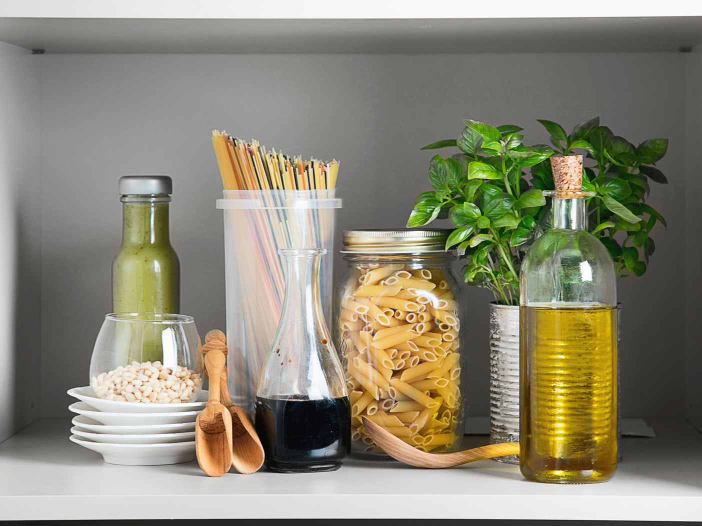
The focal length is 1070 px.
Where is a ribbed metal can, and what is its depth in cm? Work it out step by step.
Position in the image: (504, 377)
Edge pixels: (504, 305), (505, 461)
Span in the image = √((505 - 504)² + (461 - 305)²) = 156 px
Real span ≈ 12.4 cm
Distance from the camera = focal length · real span / span in the image = 1070 · 12.4 / 156 = 85.1 cm
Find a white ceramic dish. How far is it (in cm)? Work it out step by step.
Position in the image: (133, 405)
Edge pixels: (67, 391), (203, 408)
Span in the image = √((203 - 67)² + (408 - 391)²) = 137 px
Real span ≈ 10.6 cm
Distance from the camera = focal length · real span / span in the image = 1070 · 10.6 / 137 = 82.8 cm
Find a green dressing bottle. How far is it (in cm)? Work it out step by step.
Position in the image: (144, 264)
Edge pixels: (143, 361), (146, 175)
Span in the image = √((146 - 143)² + (361 - 175)²) = 186 px
Real span ≈ 15.8 cm
Distance from the camera = focal length · real span / span in the image = 1070 · 15.8 / 186 = 90.9 cm
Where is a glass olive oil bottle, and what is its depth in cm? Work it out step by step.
Position in the image: (567, 343)
Edge pixels: (567, 158), (570, 481)
Span in the image = √((570 - 567)² + (481 - 158)²) = 323 px
Real span ≈ 23.7 cm
Distance from the camera = focal length · real span / span in the image = 1070 · 23.7 / 323 = 78.5 cm
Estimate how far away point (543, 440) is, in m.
0.787
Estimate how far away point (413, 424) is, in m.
0.846
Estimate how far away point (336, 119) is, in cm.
102.8
